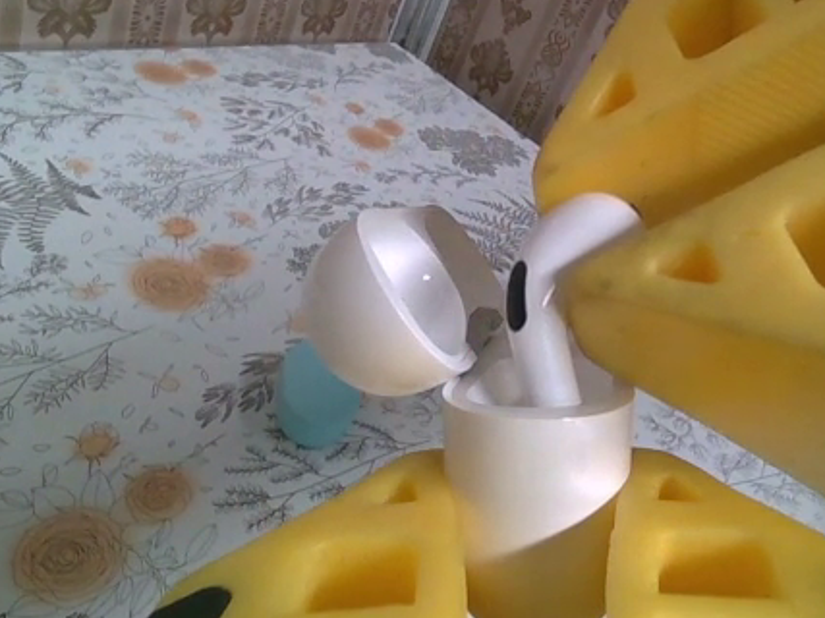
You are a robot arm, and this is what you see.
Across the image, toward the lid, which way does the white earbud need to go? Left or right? left
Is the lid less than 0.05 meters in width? yes
